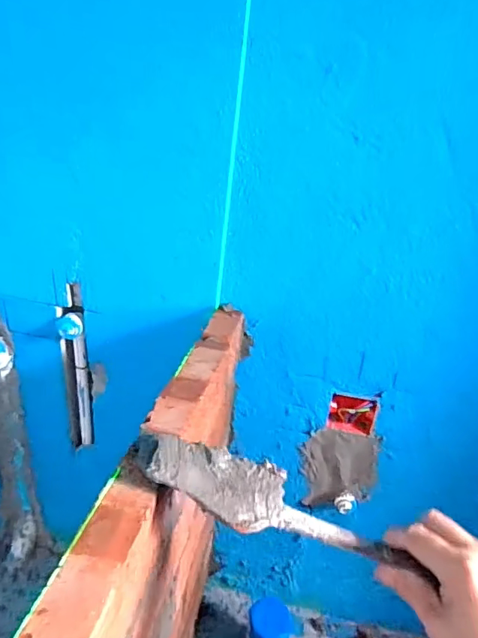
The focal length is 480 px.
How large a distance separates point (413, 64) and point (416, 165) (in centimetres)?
11.8

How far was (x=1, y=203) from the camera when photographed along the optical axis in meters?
0.763

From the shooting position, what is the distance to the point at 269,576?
3.327 feet

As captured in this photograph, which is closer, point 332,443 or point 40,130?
point 40,130

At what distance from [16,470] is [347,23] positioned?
0.998 metres

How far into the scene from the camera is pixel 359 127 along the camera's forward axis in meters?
0.616

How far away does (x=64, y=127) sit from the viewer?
71.7 centimetres

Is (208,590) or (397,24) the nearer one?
(397,24)

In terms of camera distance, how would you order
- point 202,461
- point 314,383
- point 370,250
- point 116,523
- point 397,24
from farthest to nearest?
point 314,383
point 370,250
point 397,24
point 202,461
point 116,523

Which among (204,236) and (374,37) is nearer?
(374,37)

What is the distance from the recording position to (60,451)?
97.7 cm

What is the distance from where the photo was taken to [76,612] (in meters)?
0.324

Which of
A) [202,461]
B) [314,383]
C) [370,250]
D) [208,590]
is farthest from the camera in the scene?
[208,590]

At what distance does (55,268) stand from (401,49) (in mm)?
593

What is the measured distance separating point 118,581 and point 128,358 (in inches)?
20.74

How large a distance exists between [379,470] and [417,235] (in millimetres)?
429

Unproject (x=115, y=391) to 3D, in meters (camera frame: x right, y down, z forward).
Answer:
(-0.224, 0.132, 0.886)

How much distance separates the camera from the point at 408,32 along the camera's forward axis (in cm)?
56.2

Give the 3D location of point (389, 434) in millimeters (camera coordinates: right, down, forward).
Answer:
(256, 195, 810)

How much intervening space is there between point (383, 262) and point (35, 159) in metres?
0.538

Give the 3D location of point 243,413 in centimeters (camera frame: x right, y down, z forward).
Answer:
(0.8, 16.0, 81.7)

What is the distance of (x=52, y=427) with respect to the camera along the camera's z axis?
0.956m

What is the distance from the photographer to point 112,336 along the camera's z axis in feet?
2.774
